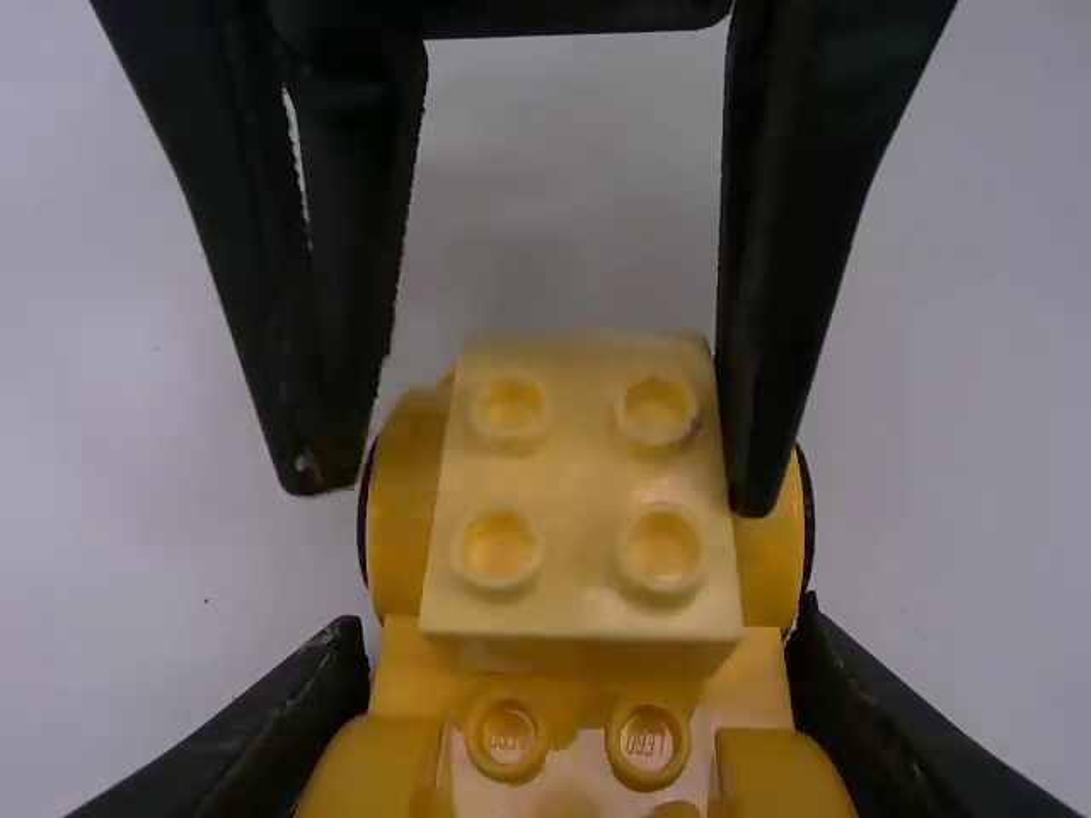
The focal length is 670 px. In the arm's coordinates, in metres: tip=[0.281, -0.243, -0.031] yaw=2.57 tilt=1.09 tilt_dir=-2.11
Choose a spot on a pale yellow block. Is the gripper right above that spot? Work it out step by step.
Pale yellow block: pixel (580, 575)
Where the gripper would land: (563, 656)
Error right in the picture ≈ 0.005 m
Error up in the picture ≈ -0.002 m
Picture right, in the arm's axes = (cos(yaw), sin(yaw)) = (cos(2.57), sin(2.57)) = (-0.841, 0.541)
Picture up, in the arm's axes = (-sin(yaw), cos(yaw)) = (-0.541, -0.841)
Move = error right × picture right + error up × picture up = 0.005 × (-0.841, 0.541) + (-0.002) × (-0.541, -0.841) = (-0.003, 0.004) m
Target = tip + move = (0.281, -0.243) + (-0.003, 0.004) = (0.278, -0.239) m
Length of the move = √((-0.003)² + 0.004²) = 0.005 m
Lined up (within 0.02 m)? 0.005 < 0.02, so yes
